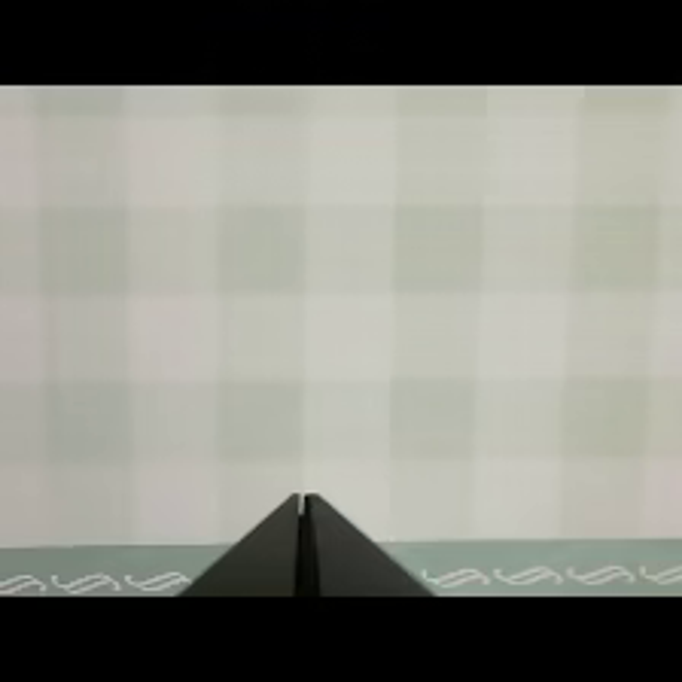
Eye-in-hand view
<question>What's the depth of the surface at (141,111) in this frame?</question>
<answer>~12 in</answer>
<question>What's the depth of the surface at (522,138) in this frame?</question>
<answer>~13 in</answer>
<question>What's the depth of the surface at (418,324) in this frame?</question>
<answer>~13 in</answer>
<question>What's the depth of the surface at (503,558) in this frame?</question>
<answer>~14 in</answer>
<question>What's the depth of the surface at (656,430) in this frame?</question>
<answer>~13 in</answer>
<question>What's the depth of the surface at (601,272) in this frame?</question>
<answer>~13 in</answer>
